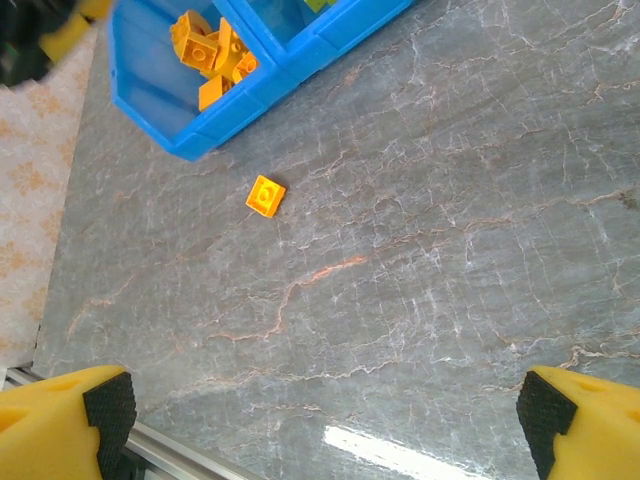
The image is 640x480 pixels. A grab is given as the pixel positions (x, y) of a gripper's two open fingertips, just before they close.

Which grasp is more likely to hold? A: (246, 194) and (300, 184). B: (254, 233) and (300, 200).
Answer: A

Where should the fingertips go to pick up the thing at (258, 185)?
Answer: [[248, 211], [293, 179]]

